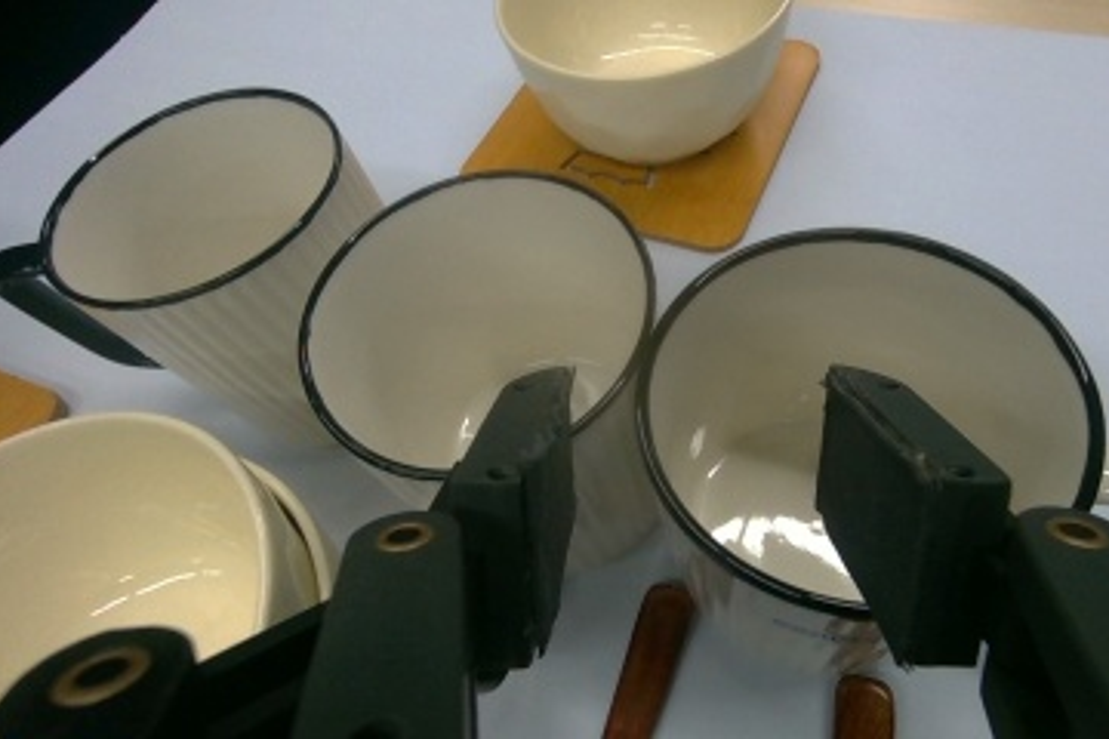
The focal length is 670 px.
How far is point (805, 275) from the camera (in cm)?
16.3
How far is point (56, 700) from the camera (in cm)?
5.0
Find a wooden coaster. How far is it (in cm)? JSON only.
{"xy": [688, 198], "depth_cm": 29.0}
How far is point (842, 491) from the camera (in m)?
0.092
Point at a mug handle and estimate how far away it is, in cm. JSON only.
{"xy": [13, 269], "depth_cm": 20.7}
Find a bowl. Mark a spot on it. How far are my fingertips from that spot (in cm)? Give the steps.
Where the fingertips would meet: at (690, 409), depth ≈ 11.2 cm
Bowl: at (629, 81), depth ≈ 23.6 cm
Forward = object depth - fingertip depth = 23.6 - 11.2 = 12.4 cm
Right of the fingertips ≈ -1.2 cm
Down from the fingertips ≈ -10.9 cm
Straight-line distance = sqrt(forward^2 + right^2 + down^2) = sqrt(12.4^2 + (-1.2)^2 + (-10.9)^2) = 16.6 cm
